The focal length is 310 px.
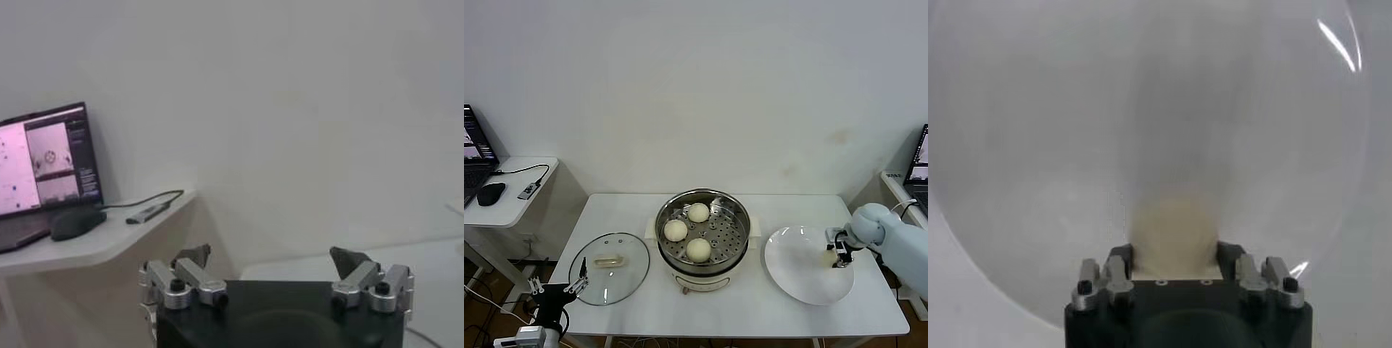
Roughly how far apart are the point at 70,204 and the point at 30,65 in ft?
1.20

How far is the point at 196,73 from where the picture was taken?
71.1 cm

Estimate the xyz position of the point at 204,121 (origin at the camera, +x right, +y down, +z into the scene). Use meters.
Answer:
(-0.061, -0.120, 0.724)

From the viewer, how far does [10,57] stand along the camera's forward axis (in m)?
0.83

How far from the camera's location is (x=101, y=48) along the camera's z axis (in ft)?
2.50

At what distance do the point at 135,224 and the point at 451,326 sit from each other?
501 millimetres

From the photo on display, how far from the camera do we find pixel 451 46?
0.57m

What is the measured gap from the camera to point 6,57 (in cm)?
83.6

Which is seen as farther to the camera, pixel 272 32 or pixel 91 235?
pixel 272 32

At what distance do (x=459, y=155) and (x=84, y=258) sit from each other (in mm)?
699

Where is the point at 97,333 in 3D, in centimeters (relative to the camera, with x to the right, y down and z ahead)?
(-38.7, 45.9, 92.5)

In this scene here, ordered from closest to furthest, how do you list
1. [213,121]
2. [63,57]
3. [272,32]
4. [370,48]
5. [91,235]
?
1. [91,235]
2. [370,48]
3. [272,32]
4. [213,121]
5. [63,57]

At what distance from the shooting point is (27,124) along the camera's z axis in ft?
2.69

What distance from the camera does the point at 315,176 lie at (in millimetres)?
676

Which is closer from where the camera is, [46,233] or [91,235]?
[91,235]

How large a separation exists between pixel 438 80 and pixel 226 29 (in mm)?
452

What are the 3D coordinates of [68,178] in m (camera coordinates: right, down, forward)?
(-0.402, 0.011, 0.803)

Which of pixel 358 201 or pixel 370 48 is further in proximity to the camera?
pixel 358 201

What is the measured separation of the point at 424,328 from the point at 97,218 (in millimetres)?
576

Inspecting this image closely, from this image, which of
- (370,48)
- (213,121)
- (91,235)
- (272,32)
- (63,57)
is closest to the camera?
(91,235)

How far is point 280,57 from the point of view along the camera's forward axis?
0.66m

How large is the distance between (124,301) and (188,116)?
1.766 feet

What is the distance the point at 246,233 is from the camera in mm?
743
